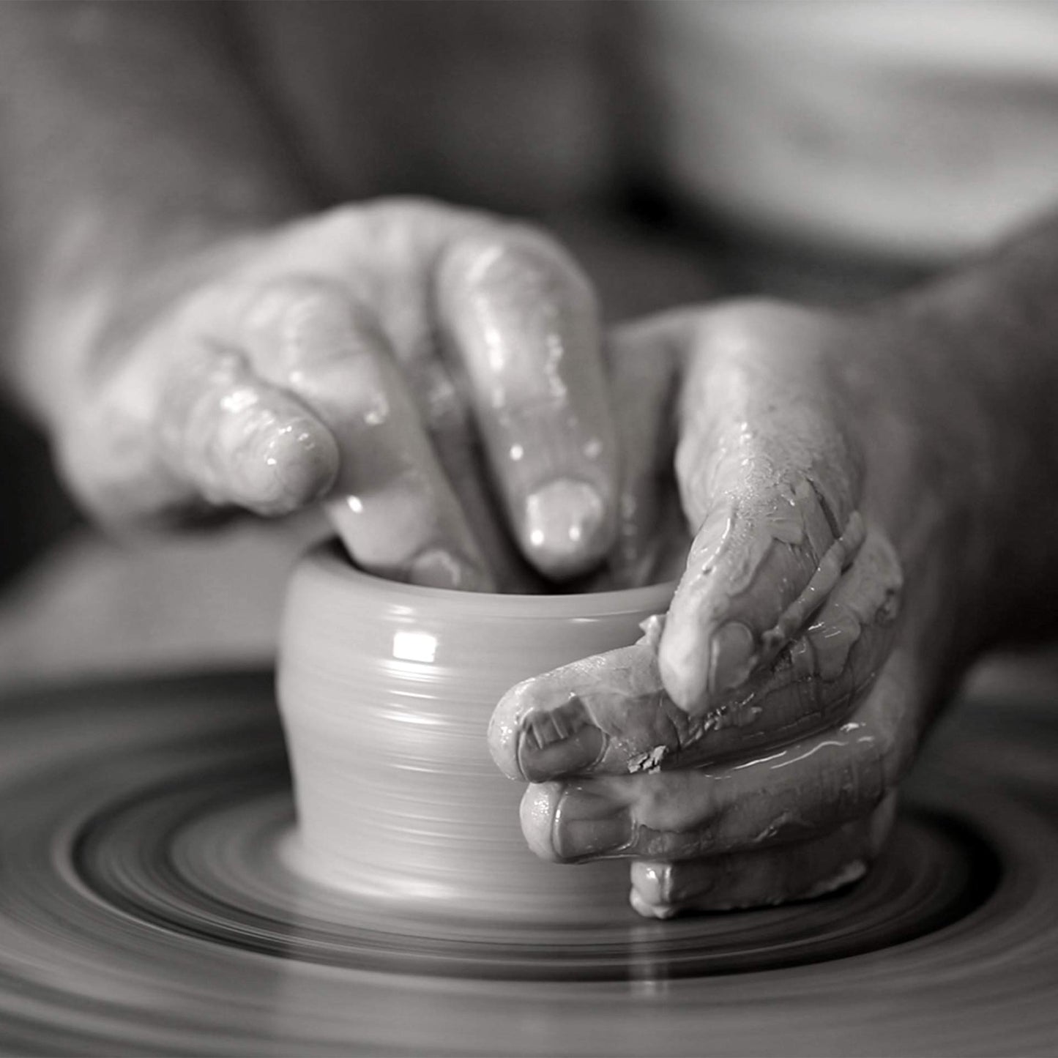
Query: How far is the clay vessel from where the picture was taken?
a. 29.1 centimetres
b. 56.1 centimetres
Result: b
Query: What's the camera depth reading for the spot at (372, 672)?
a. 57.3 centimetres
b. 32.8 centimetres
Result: a
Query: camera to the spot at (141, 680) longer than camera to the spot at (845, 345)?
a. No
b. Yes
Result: b
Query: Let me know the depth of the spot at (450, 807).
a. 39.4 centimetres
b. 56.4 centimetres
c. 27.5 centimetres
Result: b
